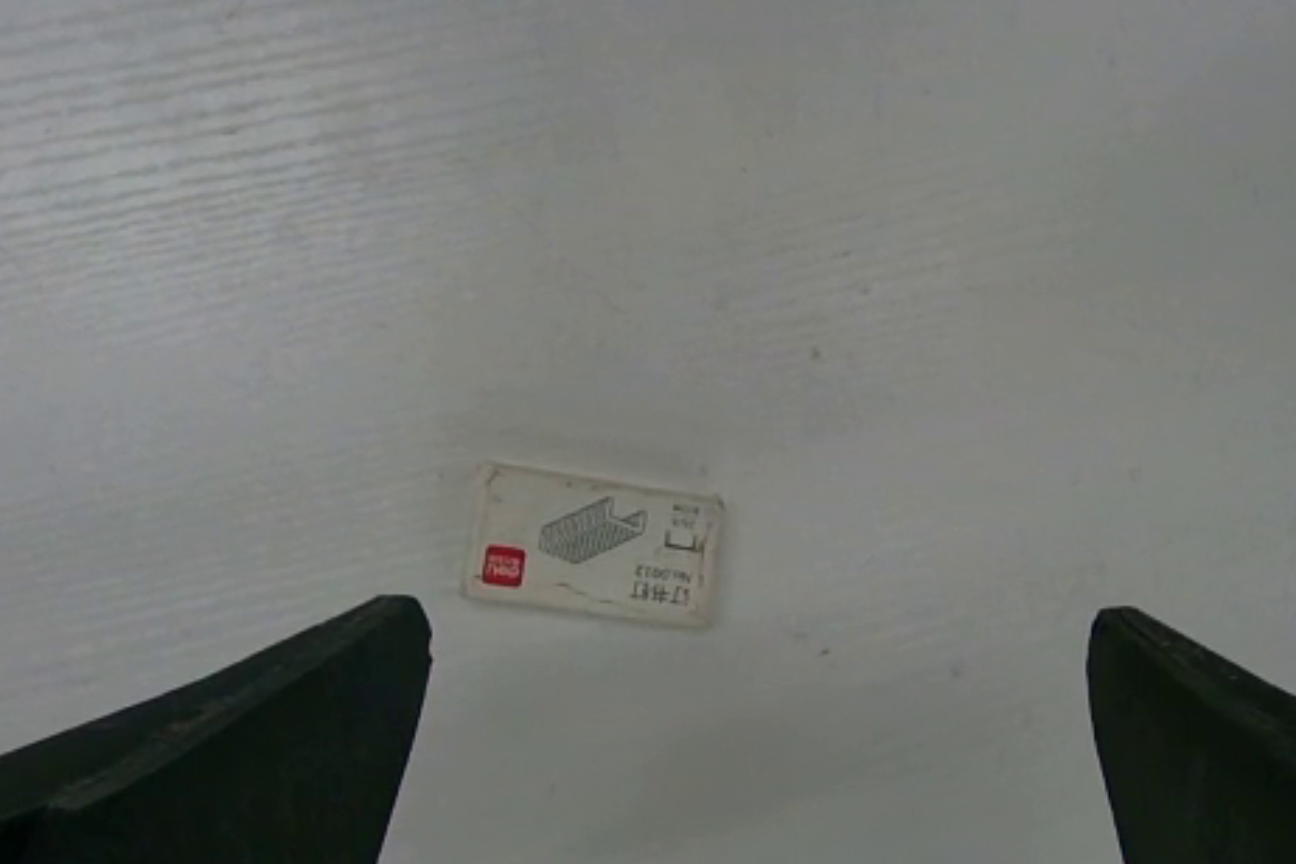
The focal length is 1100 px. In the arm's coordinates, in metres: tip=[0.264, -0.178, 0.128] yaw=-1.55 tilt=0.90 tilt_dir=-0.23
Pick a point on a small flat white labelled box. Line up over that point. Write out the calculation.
Small flat white labelled box: pixel (593, 545)
Spot straight below the gripper: (638, 566)
Offset right in the image ≈ -0.009 m
Offset up in the image ≈ 0.004 m
Image right, in the arm's axes = (cos(yaw), sin(yaw)) = (cos(-1.55), sin(-1.55)) = (0.021, -1.000)
Image up, in the arm's axes = (-sin(yaw), cos(yaw)) = (1.000, 0.021)
Move = offset right × image right + offset up × image up = -0.009 × (0.021, -1.000) + 0.004 × (1.000, 0.021) = (0.004, 0.009) m
Target = tip + move = (0.264, -0.178) + (0.004, 0.009) = (0.268, -0.169) m
Distance to move = √(0.004² + 0.009²) = 0.010 m
Already lined up (within 0.02 m)? 0.010 < 0.02, so yes
